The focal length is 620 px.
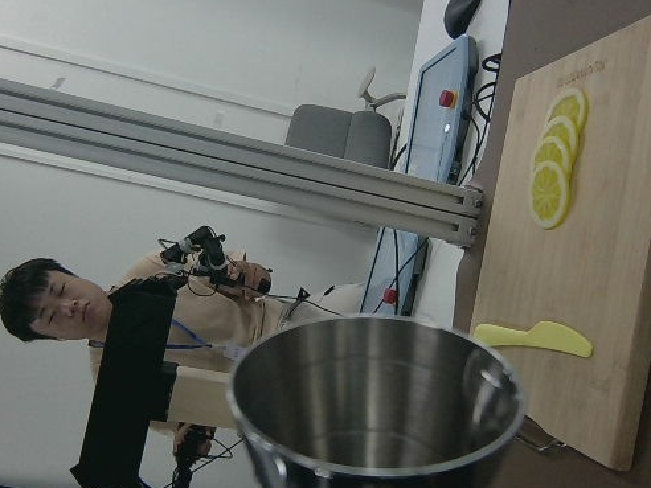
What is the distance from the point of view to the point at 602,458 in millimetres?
422

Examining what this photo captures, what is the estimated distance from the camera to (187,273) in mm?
1308

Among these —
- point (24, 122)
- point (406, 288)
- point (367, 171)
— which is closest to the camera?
point (24, 122)

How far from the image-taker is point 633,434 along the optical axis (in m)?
0.415

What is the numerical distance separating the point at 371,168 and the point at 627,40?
280 millimetres

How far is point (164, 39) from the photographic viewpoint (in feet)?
8.390

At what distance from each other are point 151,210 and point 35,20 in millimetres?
899

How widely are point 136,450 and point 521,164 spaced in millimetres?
980

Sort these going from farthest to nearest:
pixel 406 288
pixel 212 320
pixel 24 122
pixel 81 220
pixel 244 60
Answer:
pixel 244 60 → pixel 81 220 → pixel 212 320 → pixel 406 288 → pixel 24 122

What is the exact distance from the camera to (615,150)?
473mm

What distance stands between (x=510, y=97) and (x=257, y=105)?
2.033 meters

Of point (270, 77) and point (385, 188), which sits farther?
point (270, 77)

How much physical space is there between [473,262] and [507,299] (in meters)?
0.114

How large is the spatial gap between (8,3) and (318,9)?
1.276m

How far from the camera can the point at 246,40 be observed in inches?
103.68

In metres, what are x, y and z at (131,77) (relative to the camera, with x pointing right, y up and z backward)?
(-0.800, 0.689, -2.517)

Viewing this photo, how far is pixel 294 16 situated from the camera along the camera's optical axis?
105.72 inches

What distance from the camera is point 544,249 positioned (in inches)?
21.31

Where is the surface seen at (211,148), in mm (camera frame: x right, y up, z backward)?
(-120, 100, -640)

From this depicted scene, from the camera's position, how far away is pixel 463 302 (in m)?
0.699

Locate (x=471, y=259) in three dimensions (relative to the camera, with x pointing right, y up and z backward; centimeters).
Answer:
(16.5, -1.8, -69.9)

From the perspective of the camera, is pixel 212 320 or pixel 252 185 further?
pixel 212 320
